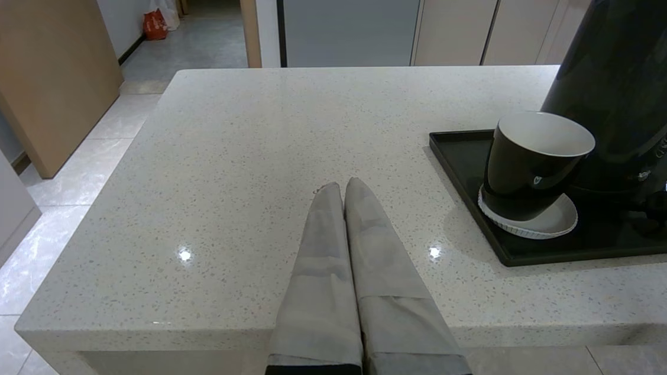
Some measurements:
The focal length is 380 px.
in the picture, is the black cup down or up relative to the black tray at (612, 234)? Format: JSON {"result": "up"}
Say right or left: which way should the black cup move to be centred horizontally in this photo? Format: JSON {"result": "left"}
camera fixed. does the white saucer at (555, 222) move left or right to get centred horizontally? Format: JSON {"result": "left"}
Quick check: is the black cup less than 5 cm wide? Format: JSON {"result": false}
In the image, is the black cup down or up with respect to the white saucer at (555, 222)? Format: JSON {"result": "up"}
